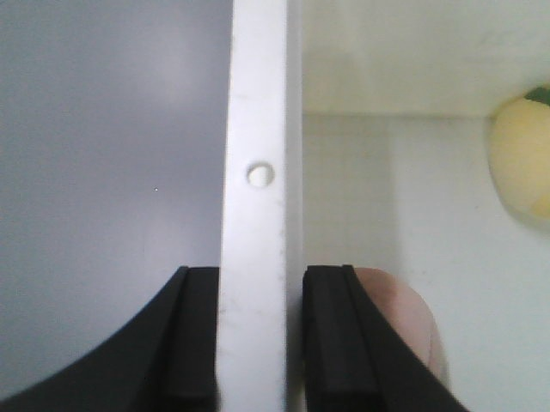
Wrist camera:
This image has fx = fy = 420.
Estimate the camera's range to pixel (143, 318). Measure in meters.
About 0.086 m
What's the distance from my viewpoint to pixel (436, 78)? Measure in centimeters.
About 29.0 cm
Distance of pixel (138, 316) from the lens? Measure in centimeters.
About 8.7 cm
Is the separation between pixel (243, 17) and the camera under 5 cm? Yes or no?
No
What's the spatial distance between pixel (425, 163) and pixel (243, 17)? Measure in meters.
About 0.262 m
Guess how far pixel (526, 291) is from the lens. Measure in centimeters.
About 30.5 cm
